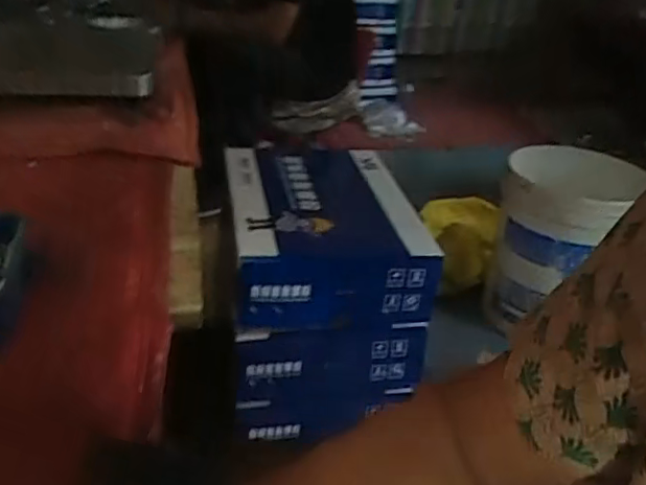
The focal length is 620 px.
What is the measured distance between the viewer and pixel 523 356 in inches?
12.75

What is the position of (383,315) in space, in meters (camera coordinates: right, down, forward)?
(0.087, 0.105, 0.886)

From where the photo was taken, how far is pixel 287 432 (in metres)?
0.953

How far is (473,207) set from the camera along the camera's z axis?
1.674 meters

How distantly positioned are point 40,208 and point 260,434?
0.481m

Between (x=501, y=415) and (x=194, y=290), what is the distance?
1.669ft

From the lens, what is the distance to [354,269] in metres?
0.844

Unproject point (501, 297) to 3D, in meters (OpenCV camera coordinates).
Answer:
(0.389, 0.120, 1.342)

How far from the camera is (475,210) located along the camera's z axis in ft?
5.498

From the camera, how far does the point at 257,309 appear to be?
83.7cm

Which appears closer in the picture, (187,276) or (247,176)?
(187,276)

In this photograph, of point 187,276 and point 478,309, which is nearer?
point 187,276

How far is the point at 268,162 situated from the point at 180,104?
0.561 feet

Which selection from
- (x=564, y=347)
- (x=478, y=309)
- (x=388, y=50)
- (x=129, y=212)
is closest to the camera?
(x=564, y=347)

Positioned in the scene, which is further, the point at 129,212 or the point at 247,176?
the point at 247,176

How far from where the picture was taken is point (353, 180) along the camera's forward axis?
102.8 centimetres

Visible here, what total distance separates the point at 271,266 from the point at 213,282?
0.650 metres

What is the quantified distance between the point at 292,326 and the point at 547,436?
0.575 meters

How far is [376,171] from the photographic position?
1100 mm

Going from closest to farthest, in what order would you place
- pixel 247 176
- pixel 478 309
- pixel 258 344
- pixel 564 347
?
1. pixel 564 347
2. pixel 258 344
3. pixel 247 176
4. pixel 478 309

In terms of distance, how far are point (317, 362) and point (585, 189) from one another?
816 mm

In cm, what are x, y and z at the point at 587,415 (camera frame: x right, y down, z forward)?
(12.1, 7.9, 28.2)

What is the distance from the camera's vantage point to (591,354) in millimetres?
278
